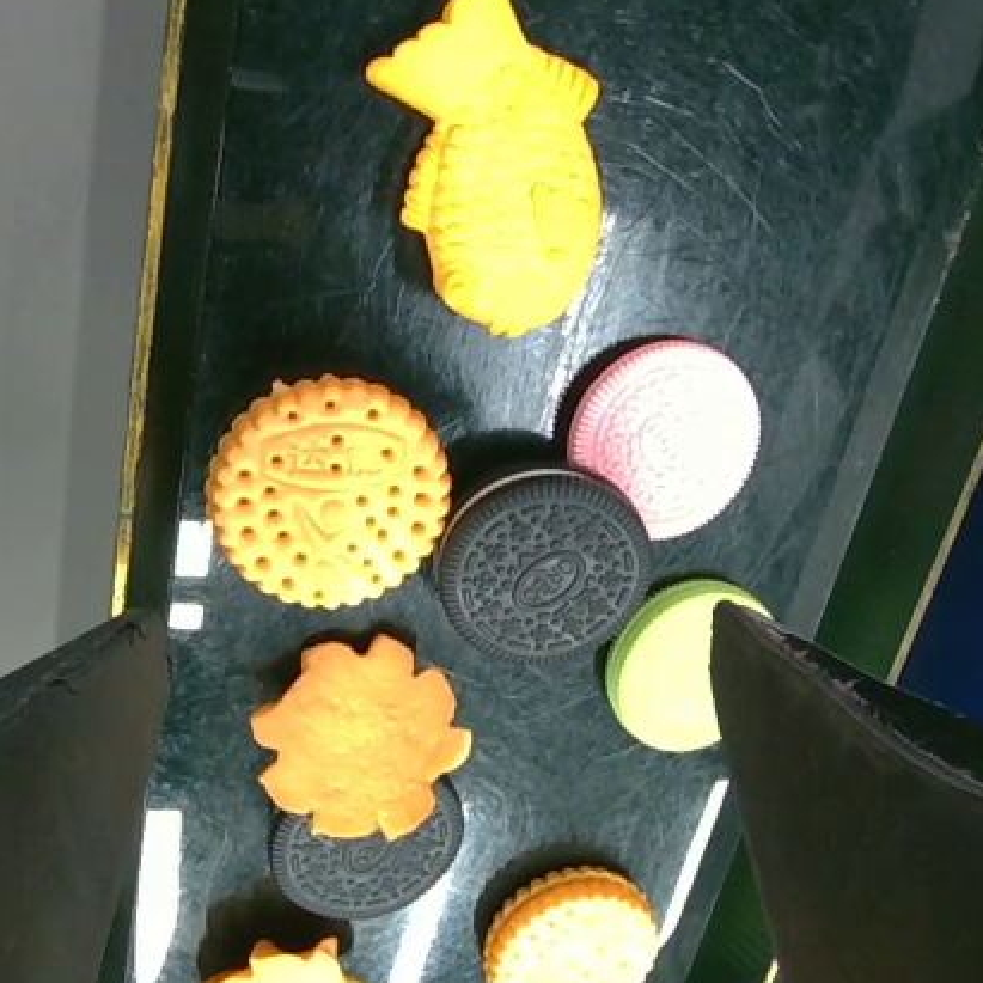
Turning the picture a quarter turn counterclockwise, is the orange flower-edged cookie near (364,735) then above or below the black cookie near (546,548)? below
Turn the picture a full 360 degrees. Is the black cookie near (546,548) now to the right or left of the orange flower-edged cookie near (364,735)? right
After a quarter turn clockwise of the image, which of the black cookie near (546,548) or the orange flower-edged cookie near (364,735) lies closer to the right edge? the black cookie
